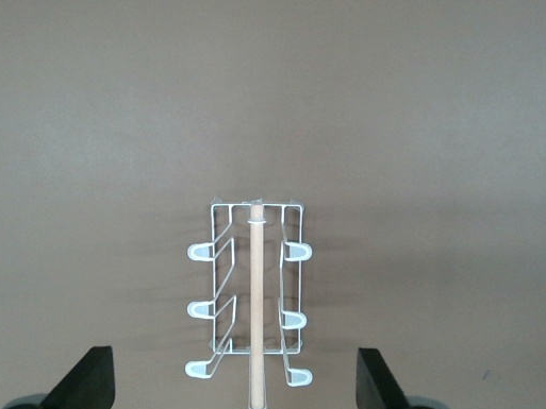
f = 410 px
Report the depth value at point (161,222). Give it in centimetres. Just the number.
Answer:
61
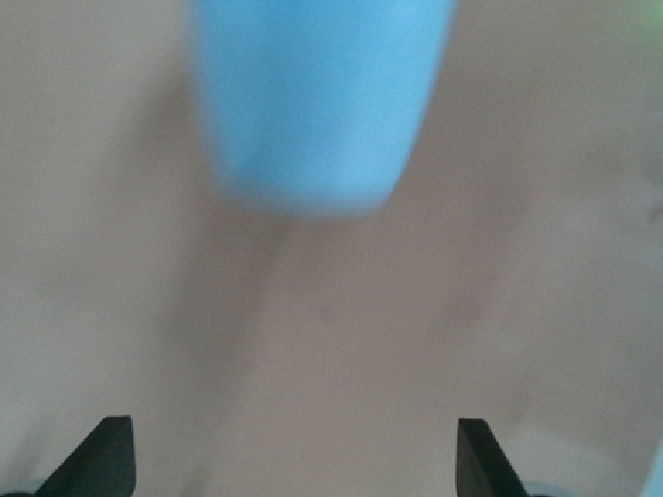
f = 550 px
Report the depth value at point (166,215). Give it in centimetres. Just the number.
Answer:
53
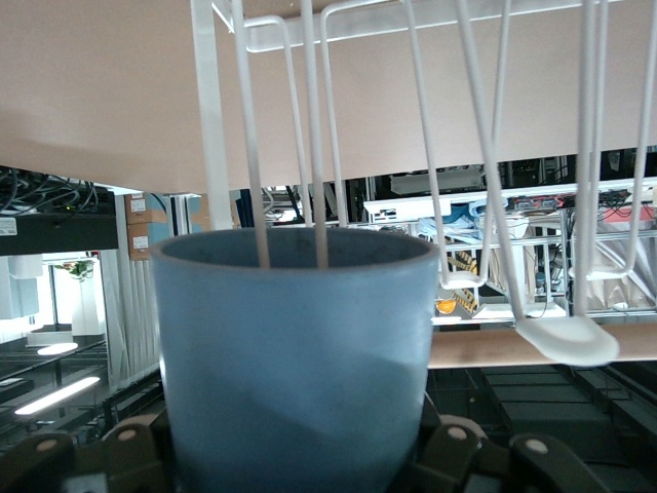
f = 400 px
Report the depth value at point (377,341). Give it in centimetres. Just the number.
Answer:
8
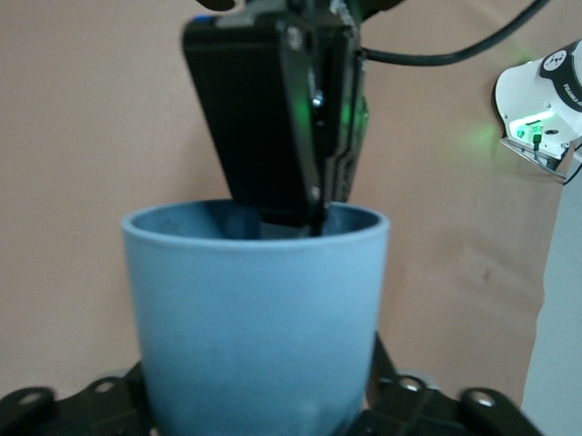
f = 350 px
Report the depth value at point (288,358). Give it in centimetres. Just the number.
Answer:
8
